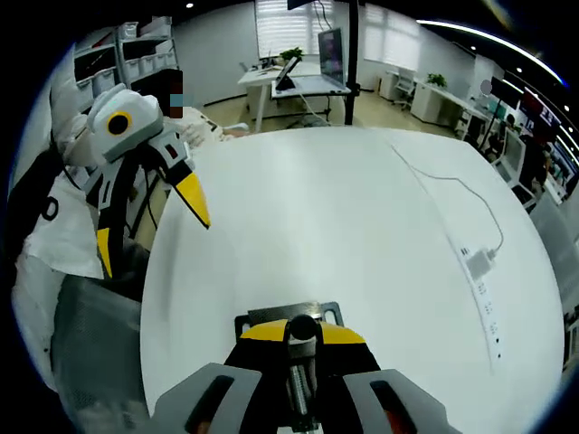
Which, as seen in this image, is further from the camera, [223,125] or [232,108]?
[232,108]

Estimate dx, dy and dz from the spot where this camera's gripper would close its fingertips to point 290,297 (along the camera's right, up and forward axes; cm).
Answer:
(-1.4, -2.6, 11.9)

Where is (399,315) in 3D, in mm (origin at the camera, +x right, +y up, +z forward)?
(140, -116, 221)

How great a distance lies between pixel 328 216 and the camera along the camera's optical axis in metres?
0.323

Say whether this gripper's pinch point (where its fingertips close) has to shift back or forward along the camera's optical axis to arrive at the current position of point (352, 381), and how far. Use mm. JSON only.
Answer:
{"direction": "back", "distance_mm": 77}

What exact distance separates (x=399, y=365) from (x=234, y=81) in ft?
14.555

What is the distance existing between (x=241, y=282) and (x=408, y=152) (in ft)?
1.775

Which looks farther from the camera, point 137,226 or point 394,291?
point 137,226

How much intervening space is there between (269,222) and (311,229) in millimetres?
71

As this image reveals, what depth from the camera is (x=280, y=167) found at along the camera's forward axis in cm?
40.8

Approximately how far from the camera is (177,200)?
36.3 centimetres

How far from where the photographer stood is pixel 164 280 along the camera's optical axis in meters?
0.254

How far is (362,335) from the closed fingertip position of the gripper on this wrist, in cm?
13.5

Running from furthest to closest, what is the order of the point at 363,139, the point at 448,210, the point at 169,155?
the point at 363,139
the point at 448,210
the point at 169,155

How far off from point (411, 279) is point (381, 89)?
4625 millimetres

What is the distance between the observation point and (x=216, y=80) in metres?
2.748

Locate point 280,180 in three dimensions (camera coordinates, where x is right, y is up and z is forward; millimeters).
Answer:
(-37, 103, 382)

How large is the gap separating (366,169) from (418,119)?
3.636 meters

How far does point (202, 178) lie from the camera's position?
0.400 meters

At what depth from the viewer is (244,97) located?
3187 millimetres

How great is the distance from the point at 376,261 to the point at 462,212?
28.9 centimetres

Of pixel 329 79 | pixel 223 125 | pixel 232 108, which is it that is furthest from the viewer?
pixel 232 108

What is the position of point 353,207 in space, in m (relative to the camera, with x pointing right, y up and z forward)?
(0.099, 0.042, 0.334)

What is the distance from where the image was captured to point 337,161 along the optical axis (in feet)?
1.377

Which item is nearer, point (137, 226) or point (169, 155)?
point (169, 155)

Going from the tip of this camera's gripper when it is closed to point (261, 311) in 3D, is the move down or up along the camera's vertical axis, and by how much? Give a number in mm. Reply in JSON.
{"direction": "down", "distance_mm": 25}

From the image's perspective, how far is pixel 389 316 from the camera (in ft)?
0.727
